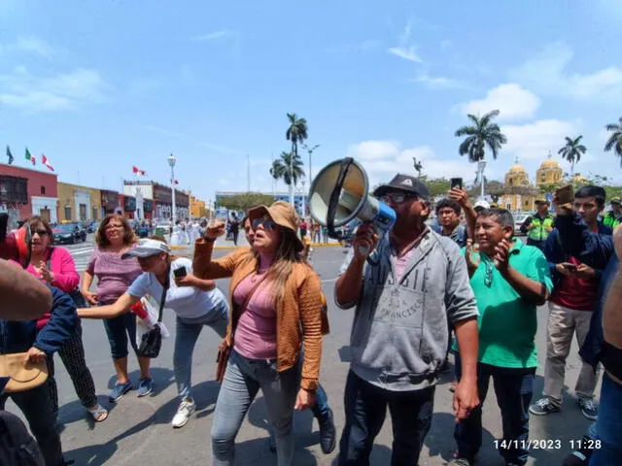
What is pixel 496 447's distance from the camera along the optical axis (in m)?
2.76

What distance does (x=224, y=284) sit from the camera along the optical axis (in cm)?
852

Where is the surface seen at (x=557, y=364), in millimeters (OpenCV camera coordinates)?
(2203, 1177, 3199)

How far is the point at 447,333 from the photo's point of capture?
1.86 m

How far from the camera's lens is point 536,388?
3.64 m

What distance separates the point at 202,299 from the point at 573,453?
285 cm

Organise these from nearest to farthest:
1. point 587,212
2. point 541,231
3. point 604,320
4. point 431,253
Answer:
point 604,320
point 431,253
point 587,212
point 541,231

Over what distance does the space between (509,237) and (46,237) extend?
374cm

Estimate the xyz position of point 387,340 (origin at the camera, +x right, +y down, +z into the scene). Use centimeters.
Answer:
(39, 55, 182)

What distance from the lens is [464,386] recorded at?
5.88 feet

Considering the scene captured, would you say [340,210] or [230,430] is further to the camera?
[230,430]

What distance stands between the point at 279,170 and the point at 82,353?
57.9m

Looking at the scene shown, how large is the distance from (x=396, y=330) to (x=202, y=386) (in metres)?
2.73

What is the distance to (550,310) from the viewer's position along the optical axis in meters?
3.32

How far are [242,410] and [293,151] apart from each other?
53.5m

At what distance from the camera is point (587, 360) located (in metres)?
2.30

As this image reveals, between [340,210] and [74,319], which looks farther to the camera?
[74,319]

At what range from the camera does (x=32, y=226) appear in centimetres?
298

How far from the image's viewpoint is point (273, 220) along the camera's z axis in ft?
7.16

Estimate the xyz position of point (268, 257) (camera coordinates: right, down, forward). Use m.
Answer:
(-0.27, 0.16, 2.29)

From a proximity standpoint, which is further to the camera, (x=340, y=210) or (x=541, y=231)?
(x=541, y=231)

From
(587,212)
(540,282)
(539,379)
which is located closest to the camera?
(540,282)

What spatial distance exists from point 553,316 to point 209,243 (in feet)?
10.1
